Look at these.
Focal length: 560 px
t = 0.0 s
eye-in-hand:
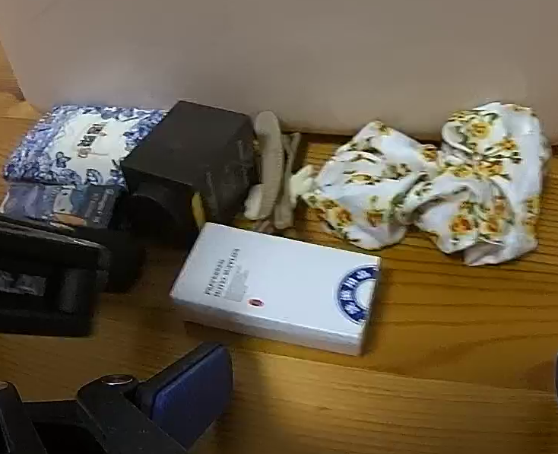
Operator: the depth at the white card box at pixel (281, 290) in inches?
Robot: 6.5 inches
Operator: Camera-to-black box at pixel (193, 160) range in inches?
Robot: 7.2 inches
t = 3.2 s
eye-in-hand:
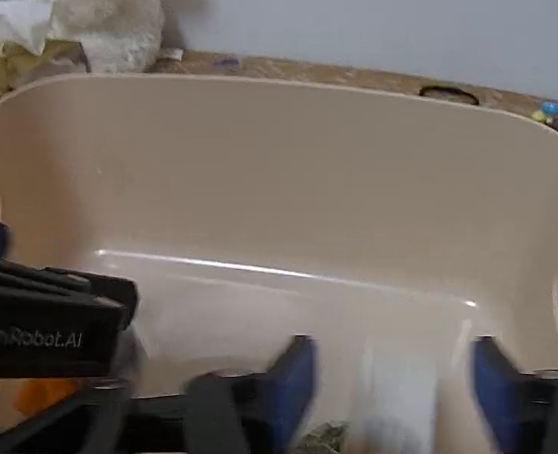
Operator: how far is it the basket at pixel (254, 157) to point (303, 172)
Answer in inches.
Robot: 1.1 inches
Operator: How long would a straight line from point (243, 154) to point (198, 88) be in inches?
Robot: 1.6 inches
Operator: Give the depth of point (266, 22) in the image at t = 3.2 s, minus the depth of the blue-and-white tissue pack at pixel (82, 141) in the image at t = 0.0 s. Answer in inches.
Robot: 15.0 inches
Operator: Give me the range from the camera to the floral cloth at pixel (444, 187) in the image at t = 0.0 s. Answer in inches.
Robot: 6.8 inches
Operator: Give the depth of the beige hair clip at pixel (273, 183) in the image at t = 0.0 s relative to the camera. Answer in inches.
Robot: 7.9 inches
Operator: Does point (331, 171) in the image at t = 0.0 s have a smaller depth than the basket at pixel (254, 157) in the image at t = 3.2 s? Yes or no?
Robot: Yes
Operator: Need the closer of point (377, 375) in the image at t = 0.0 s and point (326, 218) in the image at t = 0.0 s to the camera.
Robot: Point (377, 375) in the image at t = 0.0 s
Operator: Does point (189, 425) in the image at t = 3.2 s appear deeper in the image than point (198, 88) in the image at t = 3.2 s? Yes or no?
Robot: No
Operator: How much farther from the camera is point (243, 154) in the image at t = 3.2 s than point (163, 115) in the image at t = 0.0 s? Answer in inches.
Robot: 3.7 inches
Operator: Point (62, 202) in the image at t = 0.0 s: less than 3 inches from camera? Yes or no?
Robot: No
